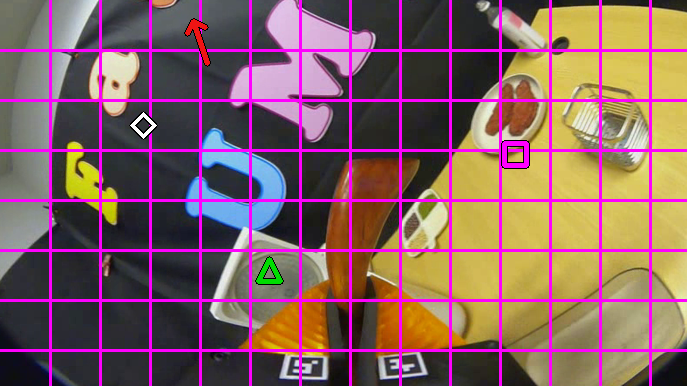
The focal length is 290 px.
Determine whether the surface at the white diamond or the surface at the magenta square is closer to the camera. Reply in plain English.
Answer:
The surface at the magenta square is closer to the camera.
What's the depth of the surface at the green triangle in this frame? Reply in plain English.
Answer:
20.8 in from the camera.
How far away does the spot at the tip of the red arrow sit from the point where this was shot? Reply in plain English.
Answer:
Somewhere near 21.6 in.
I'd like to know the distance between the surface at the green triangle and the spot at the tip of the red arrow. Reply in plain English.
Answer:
Around 29.8 in, point to point.
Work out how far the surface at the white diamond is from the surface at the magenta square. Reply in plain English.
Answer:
Somewhere around 39.2 in.
